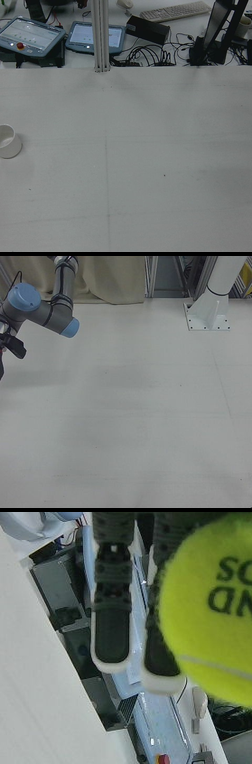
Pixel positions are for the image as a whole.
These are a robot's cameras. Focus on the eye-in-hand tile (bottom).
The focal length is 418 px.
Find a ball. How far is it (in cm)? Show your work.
Pixel: (237, 609)
Opposite edges: (231, 513), (239, 705)
Span in the image = √((239 − 231)² + (705 − 513)²) = 192 px
Physical span ≈ 5.1 cm
Depth = focal length × physical span / span in the image = 418 × 5.1 / 192 = 11.1 cm
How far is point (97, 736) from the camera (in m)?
0.601
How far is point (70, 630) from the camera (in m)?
0.693
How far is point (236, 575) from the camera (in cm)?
10.2
